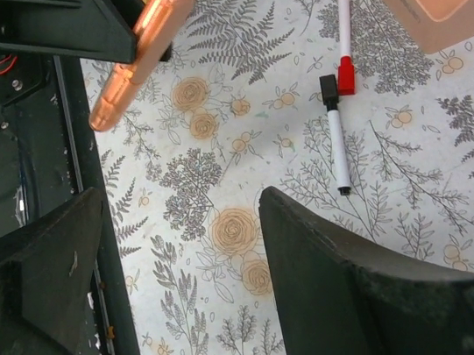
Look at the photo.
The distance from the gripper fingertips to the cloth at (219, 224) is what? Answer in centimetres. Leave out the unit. 18.5
